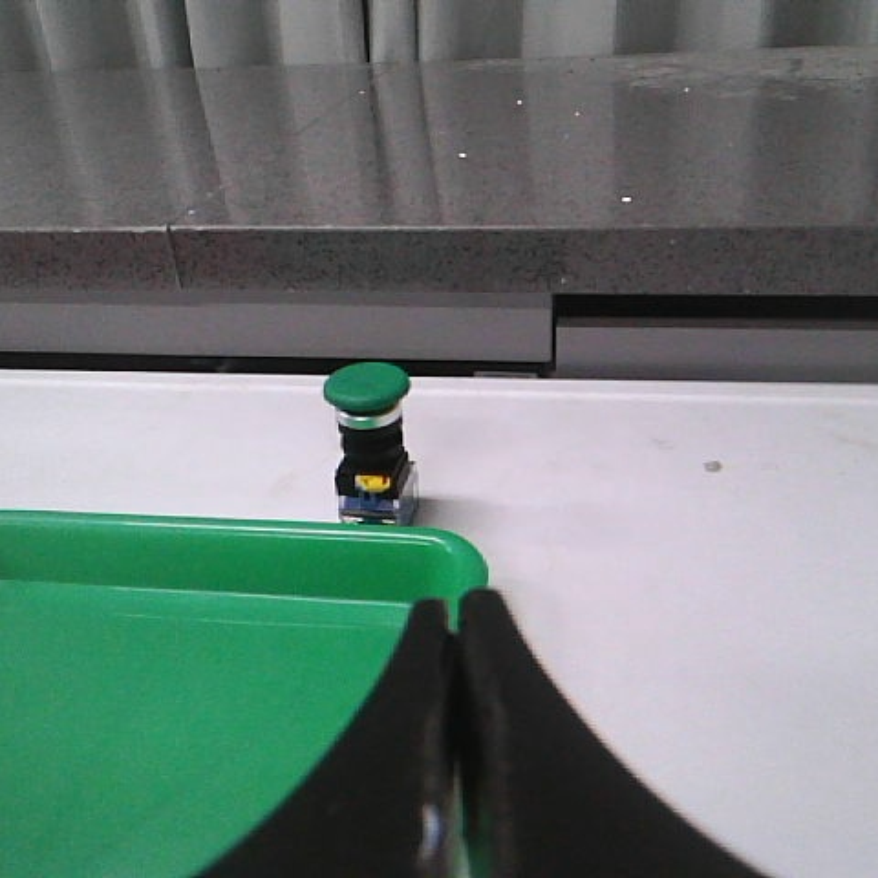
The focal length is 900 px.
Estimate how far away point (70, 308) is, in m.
0.579
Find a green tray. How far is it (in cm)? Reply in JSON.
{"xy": [101, 690], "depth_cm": 34.5}
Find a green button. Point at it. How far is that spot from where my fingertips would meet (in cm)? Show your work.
Where the fingertips would meet: at (471, 665), depth ≈ 11.7 cm
Green button: at (363, 388), depth ≈ 38.7 cm
Forward = object depth − fingertip depth = 38.7 − 11.7 = 27.0 cm
Right of the fingertips ≈ -4.0 cm
Down from the fingertips ≈ -4.4 cm
Distance = √(forward² + right² + down²) = √(27.0² + (-4.0)² + (-4.4)²) = 27.6 cm
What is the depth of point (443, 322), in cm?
55.1
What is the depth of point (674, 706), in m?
0.325
